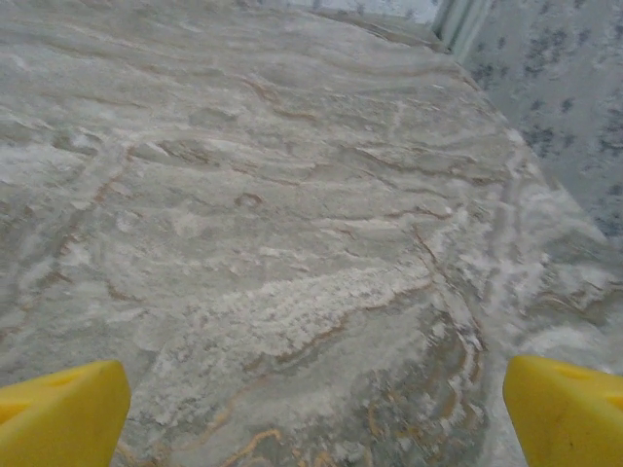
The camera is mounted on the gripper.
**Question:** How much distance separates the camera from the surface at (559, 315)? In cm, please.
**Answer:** approximately 20.3 cm

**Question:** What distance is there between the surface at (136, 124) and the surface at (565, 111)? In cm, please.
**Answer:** approximately 35.8 cm

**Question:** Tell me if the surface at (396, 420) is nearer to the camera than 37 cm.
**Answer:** yes

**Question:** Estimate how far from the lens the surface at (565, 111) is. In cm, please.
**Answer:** approximately 34.2 cm

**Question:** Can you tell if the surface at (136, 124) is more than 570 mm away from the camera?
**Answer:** no

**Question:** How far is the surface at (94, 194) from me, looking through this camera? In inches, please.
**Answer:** approximately 7.7 in

